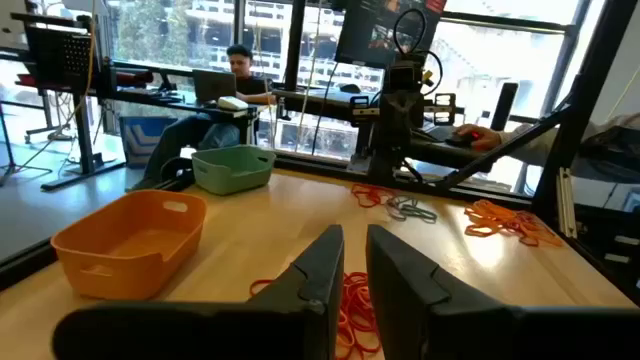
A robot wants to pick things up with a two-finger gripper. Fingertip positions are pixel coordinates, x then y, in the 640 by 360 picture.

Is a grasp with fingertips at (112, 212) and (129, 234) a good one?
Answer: Yes

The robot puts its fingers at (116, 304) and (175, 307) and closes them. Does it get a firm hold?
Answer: No

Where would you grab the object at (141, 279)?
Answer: [[166, 253], [210, 264]]

